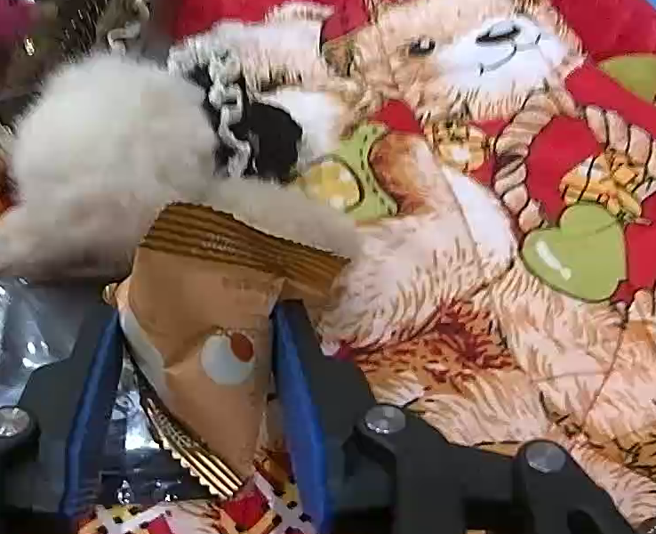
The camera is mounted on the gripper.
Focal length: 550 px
Please report the distance between the lens and the silver foil bag at (26,336). Measure in cm. 14.4 centimetres
Please report the distance between the lens and the tan triangular snack packet at (212,345). Measure in cm. 11.3 centimetres
For this photo, is the point at (606,368) or the point at (133,150) closer to the camera? the point at (133,150)
Where along the depth axis is the point at (543,23), counting from the camera (cm)? 21.9 centimetres
